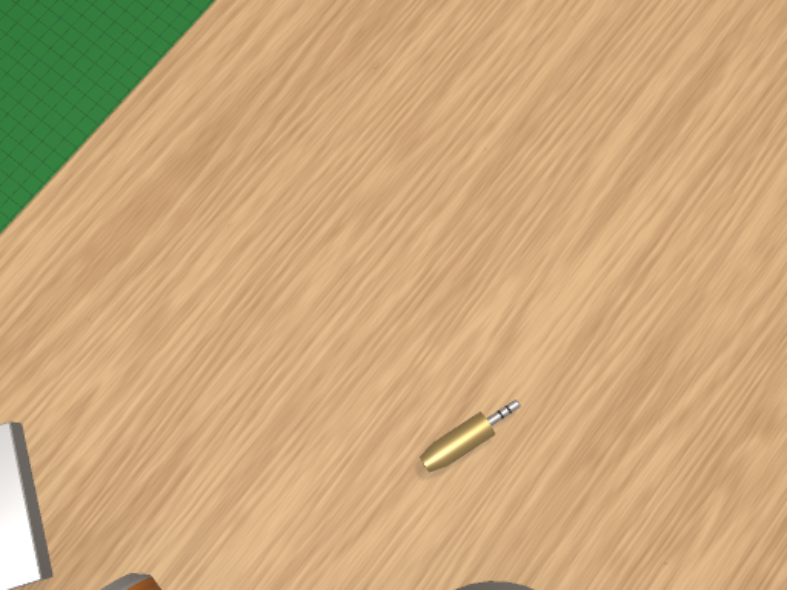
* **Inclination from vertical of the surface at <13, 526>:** 90 degrees
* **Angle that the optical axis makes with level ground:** 77 degrees
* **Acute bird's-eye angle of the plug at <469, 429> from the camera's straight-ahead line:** 60 degrees
